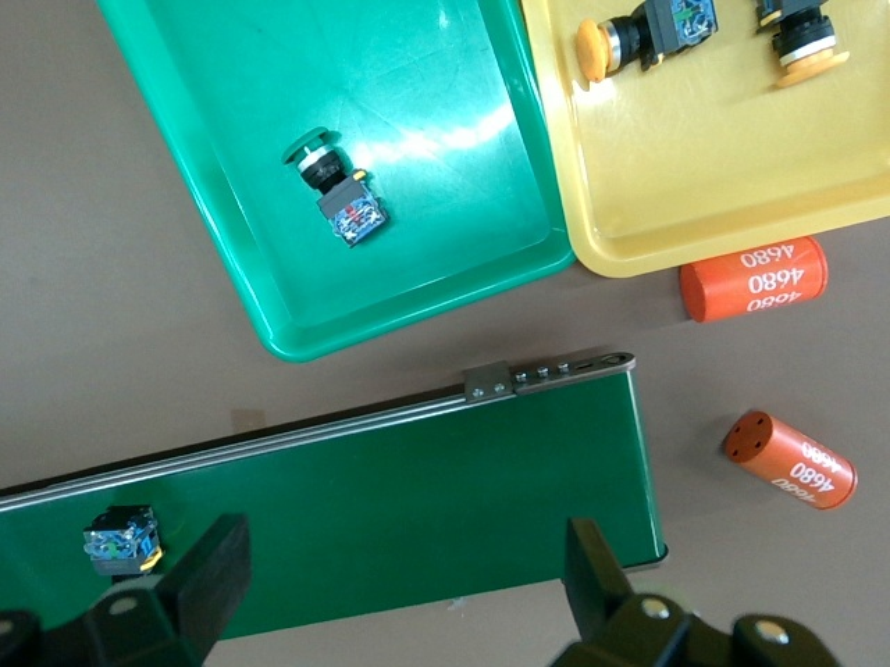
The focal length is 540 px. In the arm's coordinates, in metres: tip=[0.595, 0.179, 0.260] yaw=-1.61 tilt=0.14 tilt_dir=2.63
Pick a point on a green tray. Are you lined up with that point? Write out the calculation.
Green tray: pixel (424, 86)
Spot straight below the gripper: (452, 331)
Gap right in the image: about -0.017 m
Gap up in the image: about 0.176 m
Image right, in the arm's axes = (cos(yaw), sin(yaw)) = (cos(-1.61), sin(-1.61)) = (-0.039, -0.999)
Image up, in the arm's axes = (-sin(yaw), cos(yaw)) = (0.999, -0.039)
Move = gap right * image right + gap up * image up = -0.017 * (-0.039, -0.999) + 0.176 * (0.999, -0.039) = (0.176, 0.010) m
New position = tip + move = (0.595, 0.179) + (0.176, 0.010) = (0.771, 0.189) m
Distance to move = sqrt(0.176^2 + 0.010^2) = 0.176 m
Lined up (within 0.02 m)? 0.176 >= 0.02, so no
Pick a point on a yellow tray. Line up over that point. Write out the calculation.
Yellow tray: pixel (690, 160)
Spot straight below the gripper: (452, 331)
Gap right in the image: about 0.169 m
Gap up in the image: about 0.125 m
Image right, in the arm's axes = (cos(yaw), sin(yaw)) = (cos(-1.61), sin(-1.61)) = (-0.039, -0.999)
Image up, in the arm's axes = (-sin(yaw), cos(yaw)) = (0.999, -0.039)
Move = gap right * image right + gap up * image up = 0.169 * (-0.039, -0.999) + 0.125 * (0.999, -0.039) = (0.118, -0.174) m
New position = tip + move = (0.595, 0.179) + (0.118, -0.174) = (0.713, 0.005) m
Distance to move = sqrt(0.118^2 + (-0.174)^2) = 0.210 m
Lined up to begin with (within 0.02 m)? 0.210 >= 0.02, so no
